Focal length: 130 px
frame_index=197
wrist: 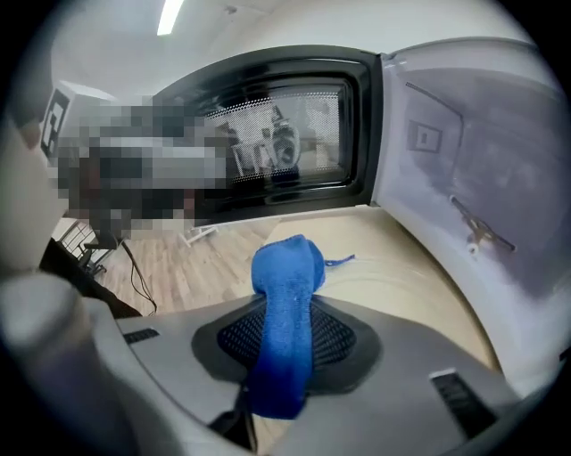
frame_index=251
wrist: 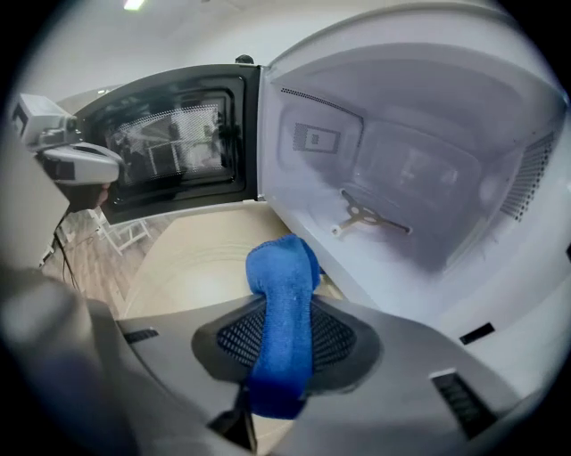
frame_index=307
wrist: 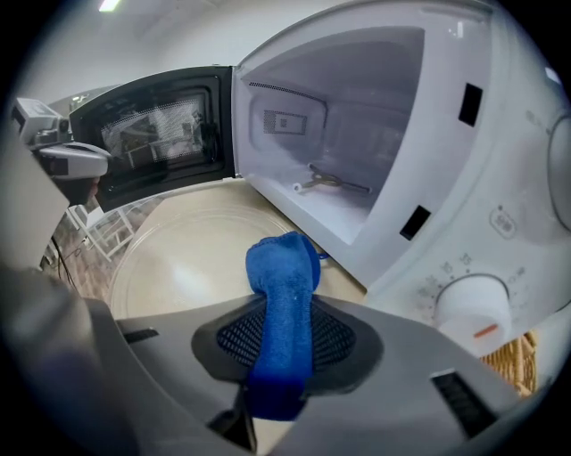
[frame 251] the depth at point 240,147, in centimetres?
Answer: That's 20.1 cm.
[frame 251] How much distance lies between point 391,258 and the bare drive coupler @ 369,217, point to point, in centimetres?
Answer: That's roughly 8.7 cm.
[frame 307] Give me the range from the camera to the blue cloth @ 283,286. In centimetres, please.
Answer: About 9.4 cm.
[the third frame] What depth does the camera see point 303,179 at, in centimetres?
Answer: Maybe 25.6 cm.
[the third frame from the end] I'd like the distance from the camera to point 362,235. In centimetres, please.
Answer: About 18.9 cm from the camera.
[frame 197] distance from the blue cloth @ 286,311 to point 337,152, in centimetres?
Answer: Estimated: 21.3 cm.
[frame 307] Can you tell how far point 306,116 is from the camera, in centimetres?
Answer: The depth is 30.6 cm.
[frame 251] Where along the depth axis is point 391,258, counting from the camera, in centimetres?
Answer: Depth: 14.7 cm.
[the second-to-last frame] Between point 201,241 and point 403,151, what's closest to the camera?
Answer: Should be point 201,241.
